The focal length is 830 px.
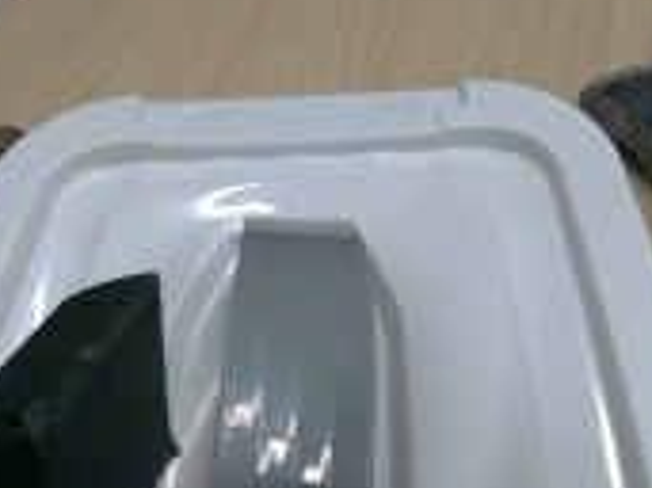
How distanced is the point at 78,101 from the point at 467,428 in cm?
35.5

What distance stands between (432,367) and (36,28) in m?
0.42

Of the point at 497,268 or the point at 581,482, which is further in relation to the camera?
the point at 497,268

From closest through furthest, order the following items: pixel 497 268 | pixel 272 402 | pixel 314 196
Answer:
1. pixel 272 402
2. pixel 497 268
3. pixel 314 196

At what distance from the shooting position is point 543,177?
0.22 m

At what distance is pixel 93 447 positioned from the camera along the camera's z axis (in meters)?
0.08

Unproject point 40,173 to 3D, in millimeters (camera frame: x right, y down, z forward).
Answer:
(-76, -19, 224)

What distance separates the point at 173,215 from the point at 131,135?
27mm

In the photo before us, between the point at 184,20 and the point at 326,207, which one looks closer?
the point at 326,207

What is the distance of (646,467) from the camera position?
156 mm

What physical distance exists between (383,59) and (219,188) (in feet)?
0.88

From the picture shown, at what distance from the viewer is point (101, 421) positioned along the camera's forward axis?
78 millimetres

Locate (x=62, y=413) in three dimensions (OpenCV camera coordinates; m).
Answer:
(-0.022, 0.014, 0.070)

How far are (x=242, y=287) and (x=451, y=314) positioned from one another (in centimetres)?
6.5

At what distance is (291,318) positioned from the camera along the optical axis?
0.14m

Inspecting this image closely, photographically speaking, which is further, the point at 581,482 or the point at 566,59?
the point at 566,59

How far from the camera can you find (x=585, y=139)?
0.714 feet

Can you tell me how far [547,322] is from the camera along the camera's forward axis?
18.9 cm

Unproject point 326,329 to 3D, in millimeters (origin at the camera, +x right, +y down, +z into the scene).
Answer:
(0, 15, 141)

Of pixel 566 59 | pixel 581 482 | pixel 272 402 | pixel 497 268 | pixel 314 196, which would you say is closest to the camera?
pixel 272 402

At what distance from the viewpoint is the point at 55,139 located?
0.23 m

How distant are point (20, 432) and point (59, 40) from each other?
48.4cm

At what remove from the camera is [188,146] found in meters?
0.23
